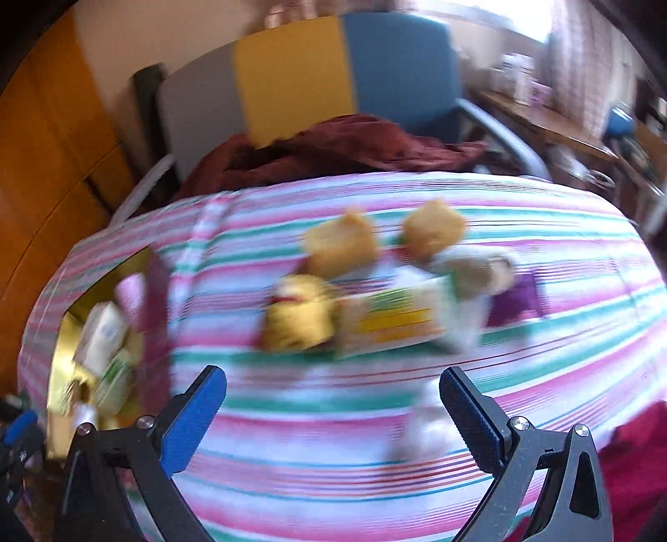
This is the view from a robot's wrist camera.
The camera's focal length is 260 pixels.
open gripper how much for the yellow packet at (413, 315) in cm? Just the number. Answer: 4.7
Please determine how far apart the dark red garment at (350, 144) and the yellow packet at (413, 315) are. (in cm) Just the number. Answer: 38.9
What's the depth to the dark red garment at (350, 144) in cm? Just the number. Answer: 43.7
